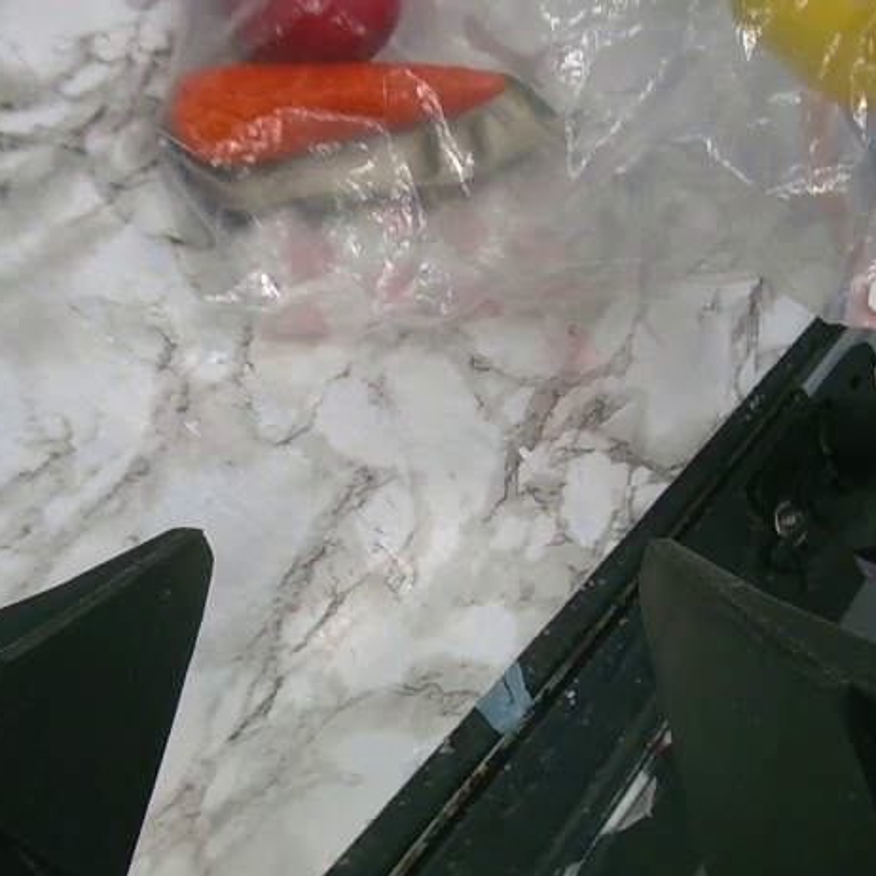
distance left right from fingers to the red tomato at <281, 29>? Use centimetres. It comes to 6.5 cm to the left.
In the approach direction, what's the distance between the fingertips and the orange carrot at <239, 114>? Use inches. The orange carrot at <239, 114>: 8.5 in.
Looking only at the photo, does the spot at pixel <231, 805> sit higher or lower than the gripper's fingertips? In the photo, the spot at pixel <231, 805> appears lower than the gripper's fingertips.
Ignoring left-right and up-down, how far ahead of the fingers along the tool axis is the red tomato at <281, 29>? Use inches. That'd be 10.3 in.
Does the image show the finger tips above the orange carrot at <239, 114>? No.
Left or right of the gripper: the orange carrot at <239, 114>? It's left for the orange carrot at <239, 114>.
